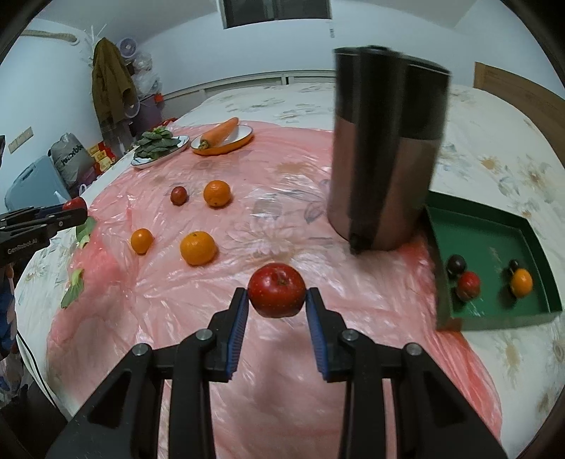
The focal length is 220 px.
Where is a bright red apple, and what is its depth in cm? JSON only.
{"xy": [276, 290], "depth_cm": 10.6}
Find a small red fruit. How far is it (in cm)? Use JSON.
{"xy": [178, 195], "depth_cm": 34.8}
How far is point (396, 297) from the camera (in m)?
0.20
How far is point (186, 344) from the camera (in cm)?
6.7
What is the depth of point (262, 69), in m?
1.50
